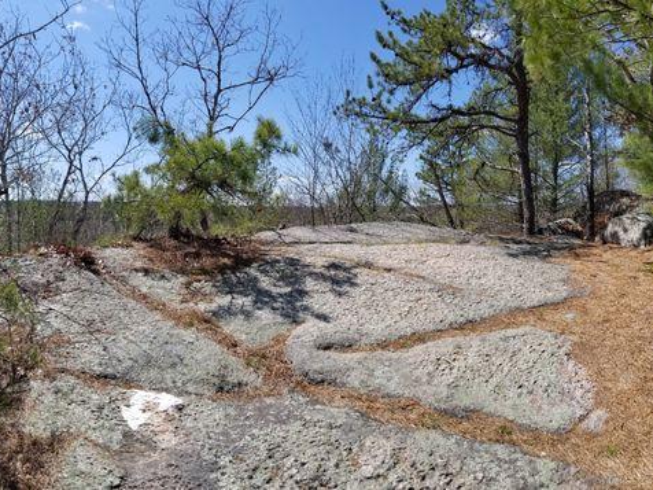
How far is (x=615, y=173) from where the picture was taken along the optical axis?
15.9 meters

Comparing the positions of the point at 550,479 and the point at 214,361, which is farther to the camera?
the point at 214,361

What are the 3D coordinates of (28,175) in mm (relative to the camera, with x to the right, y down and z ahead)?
(-6566, -1540, 11976)

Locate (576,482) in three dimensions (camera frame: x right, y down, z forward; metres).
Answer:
(1.26, 1.20, 2.68)

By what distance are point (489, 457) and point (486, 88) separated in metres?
8.33

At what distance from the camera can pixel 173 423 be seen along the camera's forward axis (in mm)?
3203

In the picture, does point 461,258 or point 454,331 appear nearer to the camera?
point 454,331

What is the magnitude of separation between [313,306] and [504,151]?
10178 mm

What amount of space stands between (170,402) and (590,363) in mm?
2893

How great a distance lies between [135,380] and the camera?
143 inches

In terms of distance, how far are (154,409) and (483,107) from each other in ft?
26.0

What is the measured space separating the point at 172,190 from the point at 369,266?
2404mm

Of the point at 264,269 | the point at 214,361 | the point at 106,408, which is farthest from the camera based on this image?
the point at 264,269

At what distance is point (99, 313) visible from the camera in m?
4.45

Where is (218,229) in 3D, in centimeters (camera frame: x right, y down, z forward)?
(-132, -19, 664)

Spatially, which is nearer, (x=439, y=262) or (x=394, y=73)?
(x=439, y=262)

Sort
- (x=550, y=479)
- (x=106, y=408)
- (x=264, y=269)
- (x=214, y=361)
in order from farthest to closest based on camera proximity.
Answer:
(x=264, y=269) > (x=214, y=361) > (x=106, y=408) > (x=550, y=479)

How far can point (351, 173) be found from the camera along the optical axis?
1649 centimetres

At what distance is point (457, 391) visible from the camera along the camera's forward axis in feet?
11.8

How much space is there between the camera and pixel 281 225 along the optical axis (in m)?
8.49

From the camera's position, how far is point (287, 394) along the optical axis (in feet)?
11.9

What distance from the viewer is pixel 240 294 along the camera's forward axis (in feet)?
17.2

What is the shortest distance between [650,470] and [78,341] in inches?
147
